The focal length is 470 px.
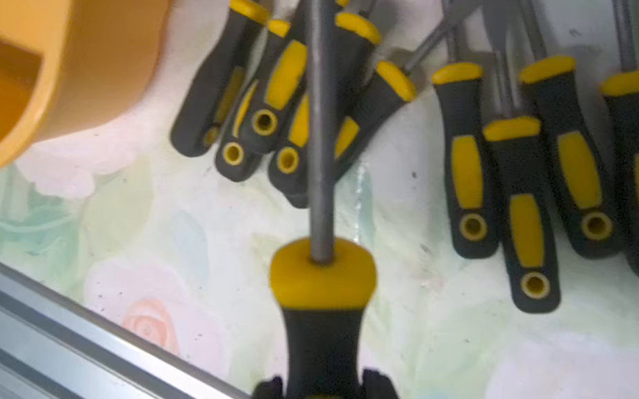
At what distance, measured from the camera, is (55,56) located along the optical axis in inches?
5.02

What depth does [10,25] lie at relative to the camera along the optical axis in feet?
0.663

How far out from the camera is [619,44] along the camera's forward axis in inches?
5.74

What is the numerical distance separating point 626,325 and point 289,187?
11.9 cm

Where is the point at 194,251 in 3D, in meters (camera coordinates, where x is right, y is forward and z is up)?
(-0.054, 0.206, -0.020)

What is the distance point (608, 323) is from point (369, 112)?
0.338 ft

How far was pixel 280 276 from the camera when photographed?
0.082 m

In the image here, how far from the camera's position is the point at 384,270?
184 mm

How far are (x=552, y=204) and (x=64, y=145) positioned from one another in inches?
8.02

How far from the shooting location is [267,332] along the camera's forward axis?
204mm

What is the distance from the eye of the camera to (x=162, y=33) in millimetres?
187

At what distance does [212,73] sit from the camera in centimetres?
16.9

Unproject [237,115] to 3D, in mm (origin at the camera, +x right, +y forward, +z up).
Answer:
(-31, 172, 30)

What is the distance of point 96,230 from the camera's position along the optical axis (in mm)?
218

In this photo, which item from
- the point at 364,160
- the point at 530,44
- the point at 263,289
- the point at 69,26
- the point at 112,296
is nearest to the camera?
the point at 69,26

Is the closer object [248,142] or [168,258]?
[248,142]

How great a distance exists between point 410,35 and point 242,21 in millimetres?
61

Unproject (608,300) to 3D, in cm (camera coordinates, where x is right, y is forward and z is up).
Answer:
(9.6, 16.5, -3.0)

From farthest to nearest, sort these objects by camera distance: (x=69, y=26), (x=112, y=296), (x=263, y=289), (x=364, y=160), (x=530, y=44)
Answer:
(x=112, y=296), (x=263, y=289), (x=364, y=160), (x=530, y=44), (x=69, y=26)

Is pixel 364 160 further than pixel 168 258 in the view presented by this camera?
No

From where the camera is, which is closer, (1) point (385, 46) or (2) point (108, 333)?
(1) point (385, 46)

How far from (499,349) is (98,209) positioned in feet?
0.575

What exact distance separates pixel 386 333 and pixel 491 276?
44 mm
